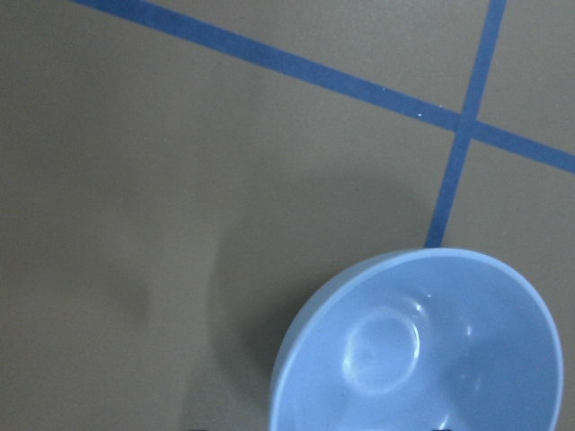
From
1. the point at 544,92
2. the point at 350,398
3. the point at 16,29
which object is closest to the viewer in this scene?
the point at 16,29

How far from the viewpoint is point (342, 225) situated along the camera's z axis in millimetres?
212

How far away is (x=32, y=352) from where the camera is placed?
0.600 feet

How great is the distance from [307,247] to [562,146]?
163 millimetres

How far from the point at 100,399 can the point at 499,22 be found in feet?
0.90

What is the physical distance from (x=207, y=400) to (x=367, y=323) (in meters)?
0.09

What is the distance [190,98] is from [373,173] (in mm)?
96

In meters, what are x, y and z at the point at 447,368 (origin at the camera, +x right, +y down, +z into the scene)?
(0.083, 0.078, 0.215)

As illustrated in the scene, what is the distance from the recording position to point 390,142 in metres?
0.21

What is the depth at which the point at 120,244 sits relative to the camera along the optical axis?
0.612 feet

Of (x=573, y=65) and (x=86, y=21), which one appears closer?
(x=86, y=21)

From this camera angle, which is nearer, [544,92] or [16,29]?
[16,29]

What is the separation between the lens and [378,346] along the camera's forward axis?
21.1cm

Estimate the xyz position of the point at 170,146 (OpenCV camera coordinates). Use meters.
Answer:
(-0.053, -0.032, 0.187)

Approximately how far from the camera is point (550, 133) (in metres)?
0.24

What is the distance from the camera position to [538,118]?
23.4cm

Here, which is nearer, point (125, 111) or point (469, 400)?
point (125, 111)

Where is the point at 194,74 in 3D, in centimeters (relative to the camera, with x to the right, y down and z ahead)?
(-4.1, -6.4, 18.6)

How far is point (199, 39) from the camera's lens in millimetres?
184

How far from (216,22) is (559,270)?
23.8cm

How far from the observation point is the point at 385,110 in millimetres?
210

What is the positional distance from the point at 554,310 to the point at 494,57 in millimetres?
155

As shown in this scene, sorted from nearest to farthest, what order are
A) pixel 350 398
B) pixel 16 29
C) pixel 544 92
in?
1. pixel 16 29
2. pixel 350 398
3. pixel 544 92
